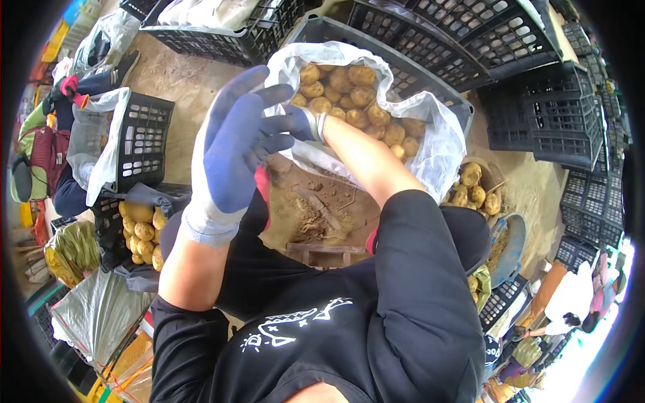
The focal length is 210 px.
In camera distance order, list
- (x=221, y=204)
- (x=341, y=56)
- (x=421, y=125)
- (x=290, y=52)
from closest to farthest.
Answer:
(x=221, y=204), (x=290, y=52), (x=341, y=56), (x=421, y=125)

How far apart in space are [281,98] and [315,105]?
460 mm

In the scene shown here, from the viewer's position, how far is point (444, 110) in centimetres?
42.8

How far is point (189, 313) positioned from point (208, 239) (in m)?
0.16

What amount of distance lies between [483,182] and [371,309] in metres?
0.74

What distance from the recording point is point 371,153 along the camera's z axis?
0.32 m

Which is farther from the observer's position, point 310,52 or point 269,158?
point 269,158

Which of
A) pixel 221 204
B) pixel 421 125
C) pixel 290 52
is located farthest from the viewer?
pixel 421 125

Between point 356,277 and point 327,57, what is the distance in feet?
1.61

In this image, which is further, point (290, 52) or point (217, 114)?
point (290, 52)

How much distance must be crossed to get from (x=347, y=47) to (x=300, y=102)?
24.9 centimetres

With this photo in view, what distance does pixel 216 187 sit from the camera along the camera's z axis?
0.476ft

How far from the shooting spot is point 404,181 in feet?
0.91

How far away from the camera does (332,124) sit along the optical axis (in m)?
0.39

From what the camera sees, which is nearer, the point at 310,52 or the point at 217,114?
the point at 217,114

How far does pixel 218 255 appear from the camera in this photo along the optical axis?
21.3 cm

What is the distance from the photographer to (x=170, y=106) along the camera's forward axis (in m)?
0.61

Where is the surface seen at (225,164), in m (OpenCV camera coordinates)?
(-0.071, -0.023, 0.139)

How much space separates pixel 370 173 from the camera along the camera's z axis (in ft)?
1.05

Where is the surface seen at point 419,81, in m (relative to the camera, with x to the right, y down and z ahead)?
(0.255, -0.303, 0.443)

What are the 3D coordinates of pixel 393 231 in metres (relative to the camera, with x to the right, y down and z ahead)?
(0.087, 0.044, 0.242)

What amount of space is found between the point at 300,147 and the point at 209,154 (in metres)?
0.29

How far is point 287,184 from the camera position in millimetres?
711
